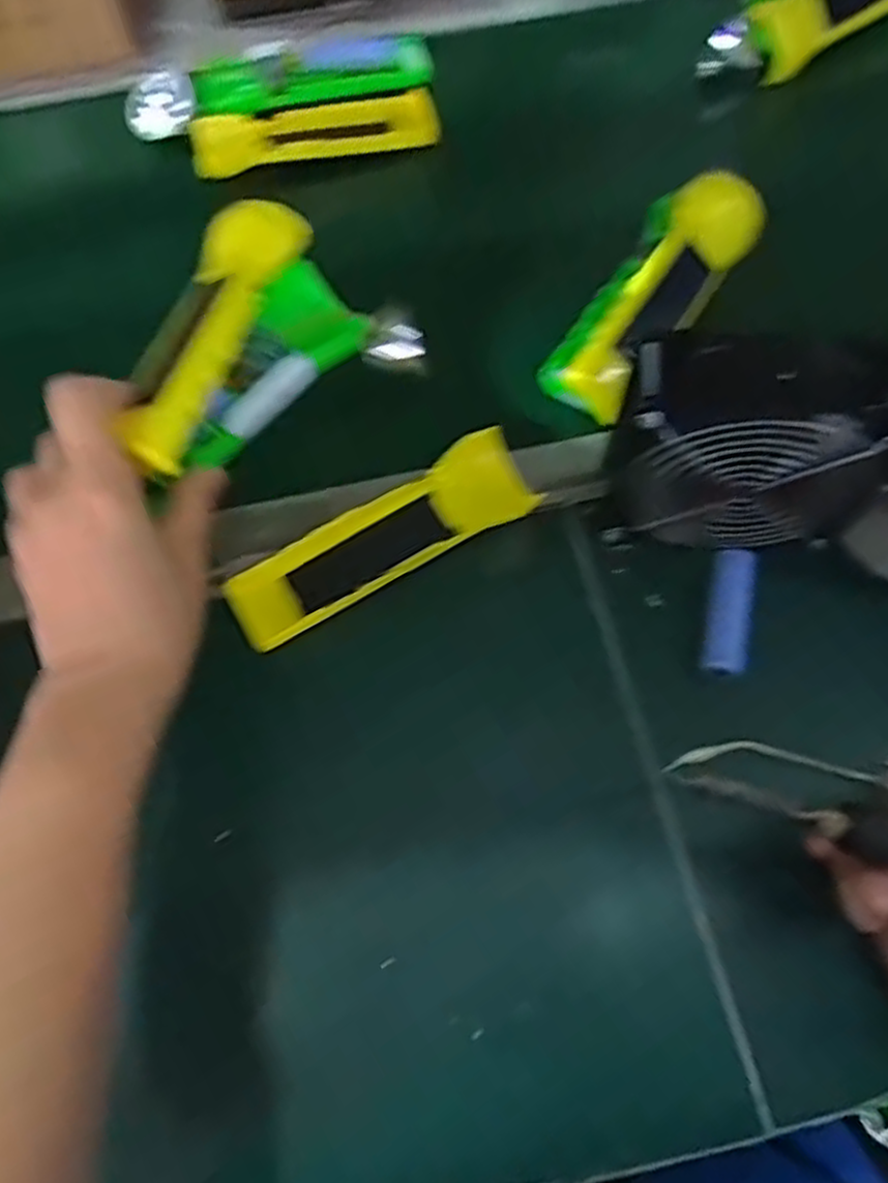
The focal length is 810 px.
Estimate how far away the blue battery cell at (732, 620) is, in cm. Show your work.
Opposite edges: (735, 550), (722, 675)
Physical size: about 6.3 cm
Size in the image = sqrt((735 - 722)^2 + (675 - 550)^2) = 126 px
Depth = focal length * physical size / size in the image = 810 * 6.3 / 126 = 40.5 cm
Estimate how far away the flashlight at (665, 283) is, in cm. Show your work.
Opposite edges: (741, 176), (563, 404)
Physical size: about 16.6 cm
Size in the image = sqrt((741 - 563)^2 + (404 - 176)^2) = 289 px
Depth = focal length * physical size / size in the image = 810 * 16.6 / 289 = 46.5 cm
